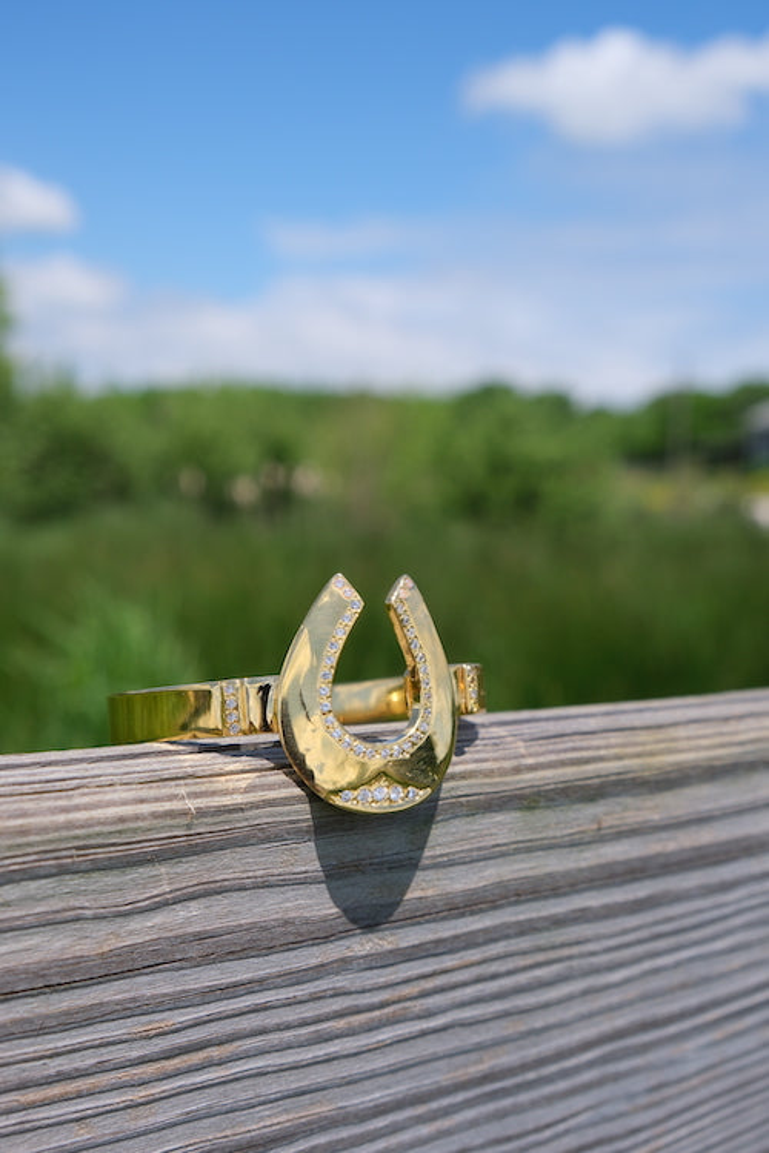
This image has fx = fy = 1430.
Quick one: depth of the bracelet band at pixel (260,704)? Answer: It's about 0.213 m away.
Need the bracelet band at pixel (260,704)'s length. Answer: Somewhere around 0.060 m.
